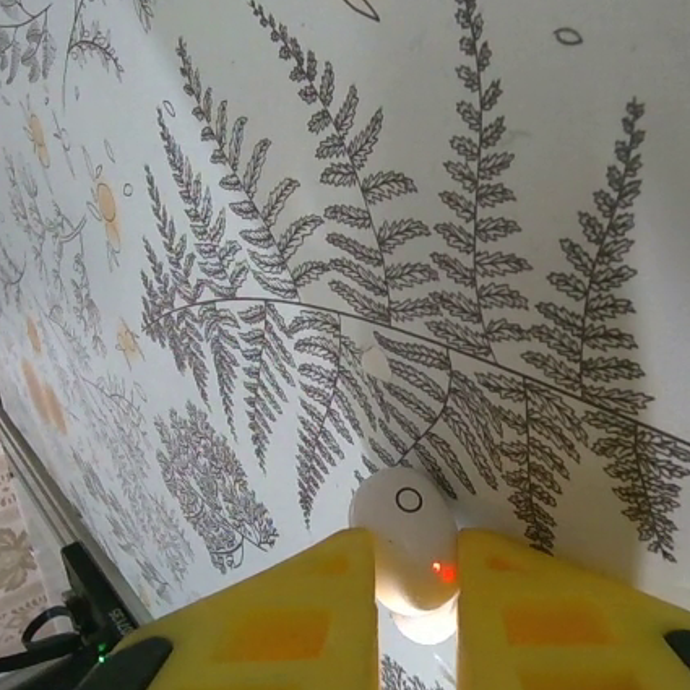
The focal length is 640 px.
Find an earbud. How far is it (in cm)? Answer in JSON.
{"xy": [408, 543], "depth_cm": 9.2}
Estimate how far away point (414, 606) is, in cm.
9.2
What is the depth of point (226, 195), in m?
0.12
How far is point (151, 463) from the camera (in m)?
0.22
